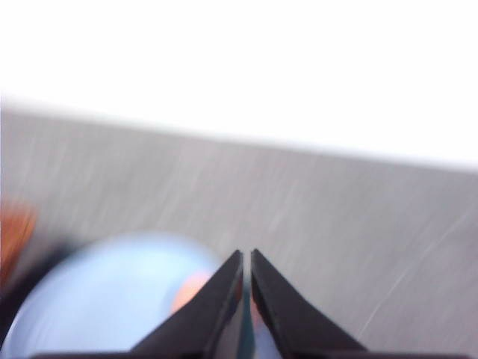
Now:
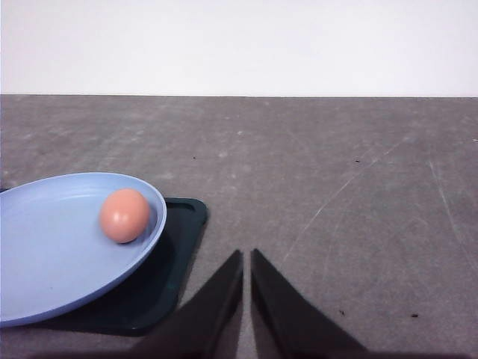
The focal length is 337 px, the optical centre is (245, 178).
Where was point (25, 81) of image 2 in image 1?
[82, 110]
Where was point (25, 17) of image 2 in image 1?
[90, 52]
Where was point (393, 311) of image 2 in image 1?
out of view
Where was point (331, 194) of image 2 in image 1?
[382, 294]
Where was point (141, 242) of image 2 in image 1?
hidden
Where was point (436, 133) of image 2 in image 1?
out of view
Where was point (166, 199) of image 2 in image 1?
hidden
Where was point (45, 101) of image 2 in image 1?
[100, 132]
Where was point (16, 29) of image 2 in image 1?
[80, 62]
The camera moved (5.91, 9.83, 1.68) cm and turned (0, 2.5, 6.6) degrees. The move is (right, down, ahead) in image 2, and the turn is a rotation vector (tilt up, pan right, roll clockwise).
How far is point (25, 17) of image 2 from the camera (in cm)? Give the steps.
Same point in image 1: (90, 52)
Lens distortion: small
Without the rotation = (90, 52) rotated by (0, -2.5, -6.6) degrees = (58, 69)
Parallax in y = 69 - 17 = 52 px
Pixels from centre = 69 - 178 = -109 px
Depth = (focal length · move down - pixels from centre · move ahead) / parallax = (337 · 9.83 - (-109) · 1.68) / 52 = (3312.71 - (-183.12)) / 52 = 3495.83 / 52 = 67.2 cm
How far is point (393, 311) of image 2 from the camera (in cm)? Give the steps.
Same point in image 1: out of view, so can't triangulate
Estimated depth ≈ 25.4 cm
